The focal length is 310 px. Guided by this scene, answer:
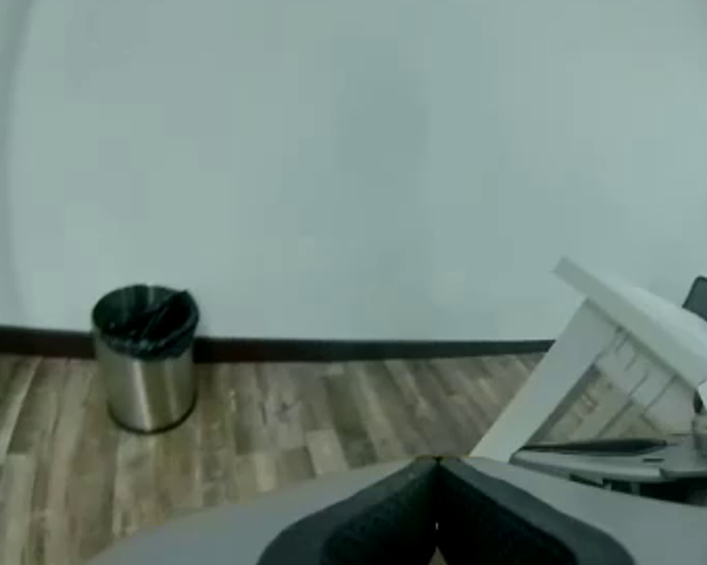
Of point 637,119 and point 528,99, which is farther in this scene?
point 637,119

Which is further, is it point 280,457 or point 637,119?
point 637,119

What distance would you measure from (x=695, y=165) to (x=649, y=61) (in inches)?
45.77

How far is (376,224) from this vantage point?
0.935m

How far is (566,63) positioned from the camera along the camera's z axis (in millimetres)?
784

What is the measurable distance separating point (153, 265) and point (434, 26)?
942 mm

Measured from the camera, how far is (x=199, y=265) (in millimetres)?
841

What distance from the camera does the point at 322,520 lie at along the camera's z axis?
0.065 metres

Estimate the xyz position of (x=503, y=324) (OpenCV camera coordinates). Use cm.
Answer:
(71.8, 20.1, 138.6)

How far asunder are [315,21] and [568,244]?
133.5 cm

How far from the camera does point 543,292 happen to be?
1.365 metres

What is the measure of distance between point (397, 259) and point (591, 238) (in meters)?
1.075

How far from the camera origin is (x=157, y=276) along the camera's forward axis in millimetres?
815

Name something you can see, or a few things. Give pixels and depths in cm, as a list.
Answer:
- steel trash can (144, 357): 62.2 cm

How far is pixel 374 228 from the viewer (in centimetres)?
94.2

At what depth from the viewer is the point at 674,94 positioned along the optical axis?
0.942 meters

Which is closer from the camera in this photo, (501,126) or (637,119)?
(501,126)

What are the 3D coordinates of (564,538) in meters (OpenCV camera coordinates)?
(0.041, 0.054, 0.043)
